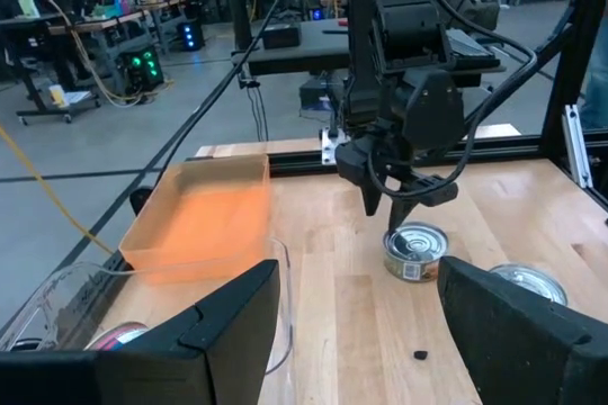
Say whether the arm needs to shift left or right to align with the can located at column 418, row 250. That's right.
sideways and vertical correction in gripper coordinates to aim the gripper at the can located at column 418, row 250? It's 11.2 cm to the right and 16.1 cm down.
